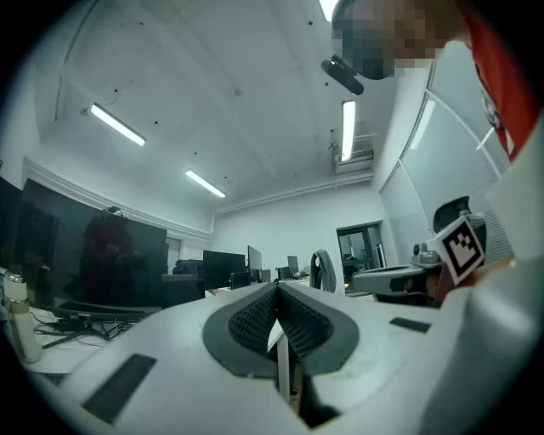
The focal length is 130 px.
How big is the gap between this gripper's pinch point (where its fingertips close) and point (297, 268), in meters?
2.855

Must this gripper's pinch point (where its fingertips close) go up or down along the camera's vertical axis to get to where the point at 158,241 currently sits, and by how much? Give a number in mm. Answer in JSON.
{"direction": "down", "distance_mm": 47}

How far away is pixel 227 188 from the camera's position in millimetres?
3784

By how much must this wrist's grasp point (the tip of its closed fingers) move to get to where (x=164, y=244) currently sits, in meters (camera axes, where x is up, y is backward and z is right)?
(-0.061, -0.332, -0.468)

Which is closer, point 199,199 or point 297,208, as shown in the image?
point 297,208

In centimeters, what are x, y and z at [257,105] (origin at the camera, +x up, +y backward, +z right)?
(200.3, -185.7, -26.8)

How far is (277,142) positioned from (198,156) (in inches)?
75.07

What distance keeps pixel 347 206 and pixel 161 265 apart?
3.515 meters

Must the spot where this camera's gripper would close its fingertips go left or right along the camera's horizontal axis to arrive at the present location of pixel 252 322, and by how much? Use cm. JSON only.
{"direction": "left", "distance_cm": 2.1}

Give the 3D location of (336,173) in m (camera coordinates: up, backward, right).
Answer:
(1.170, -3.127, 1.689)

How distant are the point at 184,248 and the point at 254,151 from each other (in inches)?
138.10

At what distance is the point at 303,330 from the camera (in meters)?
0.067

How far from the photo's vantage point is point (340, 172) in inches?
116.15

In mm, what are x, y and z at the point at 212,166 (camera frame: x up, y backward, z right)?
(1311, -3018, -1555)

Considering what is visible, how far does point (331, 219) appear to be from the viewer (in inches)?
118.85

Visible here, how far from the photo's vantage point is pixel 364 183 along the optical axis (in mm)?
2975

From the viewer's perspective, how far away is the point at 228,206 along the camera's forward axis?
13.283ft

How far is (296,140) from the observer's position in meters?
2.556

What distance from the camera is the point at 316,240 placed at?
117.98 inches

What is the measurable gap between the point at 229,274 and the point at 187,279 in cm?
67.1

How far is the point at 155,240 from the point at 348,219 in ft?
11.117

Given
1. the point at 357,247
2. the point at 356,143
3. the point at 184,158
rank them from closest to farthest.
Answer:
the point at 356,143
the point at 184,158
the point at 357,247

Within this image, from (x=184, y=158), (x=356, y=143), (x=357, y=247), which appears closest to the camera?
(x=356, y=143)

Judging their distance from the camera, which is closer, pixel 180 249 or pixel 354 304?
pixel 354 304

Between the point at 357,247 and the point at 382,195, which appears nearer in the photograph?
the point at 382,195

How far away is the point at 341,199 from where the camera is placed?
308.7 cm

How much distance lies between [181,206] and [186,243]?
1.207 meters
